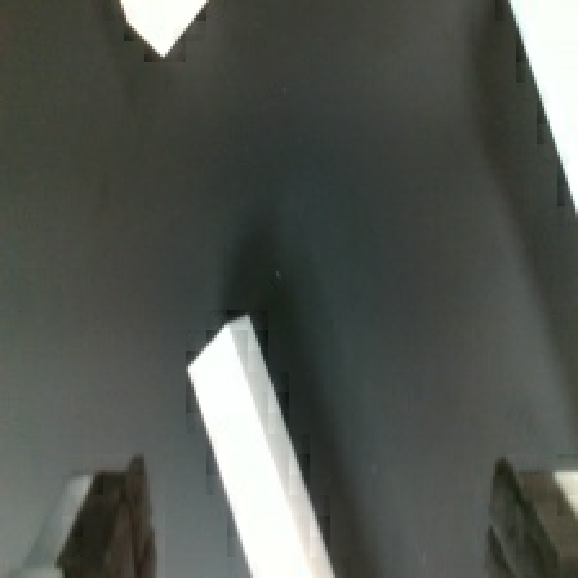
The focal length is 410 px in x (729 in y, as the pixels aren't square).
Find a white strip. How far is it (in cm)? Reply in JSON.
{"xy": [279, 535], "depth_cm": 15.7}
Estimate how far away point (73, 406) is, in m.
0.211
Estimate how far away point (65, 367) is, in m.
0.212
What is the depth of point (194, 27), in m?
0.197
